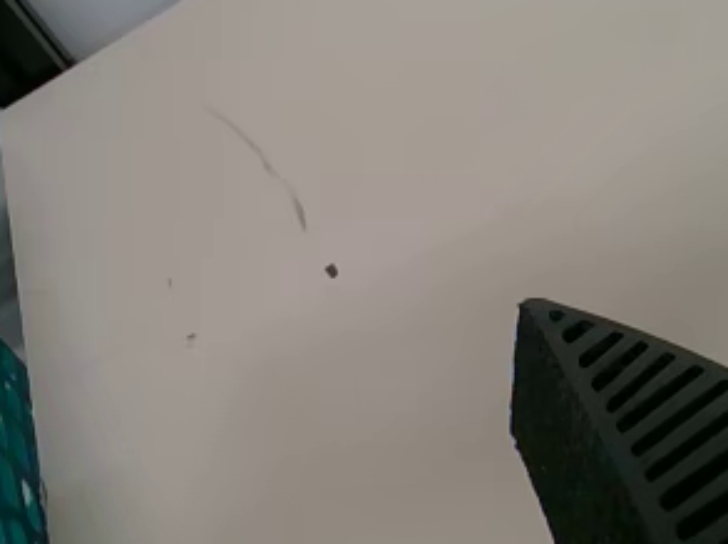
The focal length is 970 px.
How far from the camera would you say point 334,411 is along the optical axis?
1.048 ft

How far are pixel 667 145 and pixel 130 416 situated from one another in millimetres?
211

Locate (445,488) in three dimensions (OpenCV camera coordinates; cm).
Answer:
(2.4, 6.5, 28.9)

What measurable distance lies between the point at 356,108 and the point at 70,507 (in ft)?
0.630

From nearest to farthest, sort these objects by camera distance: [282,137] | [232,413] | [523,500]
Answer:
[523,500]
[232,413]
[282,137]

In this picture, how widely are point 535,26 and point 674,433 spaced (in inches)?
12.28

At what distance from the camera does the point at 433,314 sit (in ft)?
1.078

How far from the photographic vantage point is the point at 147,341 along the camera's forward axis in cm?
36.9

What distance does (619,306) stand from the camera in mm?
306

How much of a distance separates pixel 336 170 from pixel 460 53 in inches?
2.75

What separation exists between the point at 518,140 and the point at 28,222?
225 millimetres

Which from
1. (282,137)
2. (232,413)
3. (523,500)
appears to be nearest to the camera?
(523,500)

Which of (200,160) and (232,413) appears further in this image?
(200,160)

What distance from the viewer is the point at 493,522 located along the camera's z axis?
27.6 cm

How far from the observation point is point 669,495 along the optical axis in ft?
0.306

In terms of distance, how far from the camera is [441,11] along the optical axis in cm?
41.5

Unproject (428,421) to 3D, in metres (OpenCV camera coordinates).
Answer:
(0.020, 0.047, 0.305)

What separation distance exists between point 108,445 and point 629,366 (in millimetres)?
268

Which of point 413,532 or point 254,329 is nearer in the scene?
point 413,532

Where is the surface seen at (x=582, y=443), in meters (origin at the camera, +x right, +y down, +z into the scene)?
(0.024, 0.019, 0.108)

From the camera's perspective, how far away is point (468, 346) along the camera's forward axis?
0.316 meters

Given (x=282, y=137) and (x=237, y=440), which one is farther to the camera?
(x=282, y=137)

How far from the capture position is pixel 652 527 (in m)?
0.089
